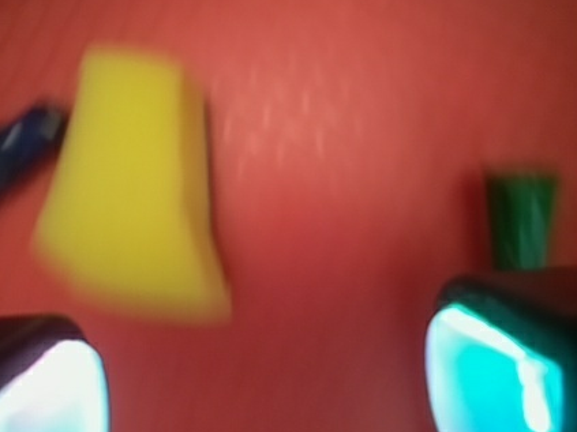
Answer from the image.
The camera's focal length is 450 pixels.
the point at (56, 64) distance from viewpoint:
4.9 in.
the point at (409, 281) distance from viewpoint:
5.2 in.
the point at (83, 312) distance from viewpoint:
5.1 in.
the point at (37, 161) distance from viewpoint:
4.9 in.
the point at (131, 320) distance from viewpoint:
5.2 in.
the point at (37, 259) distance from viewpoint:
5.1 in.
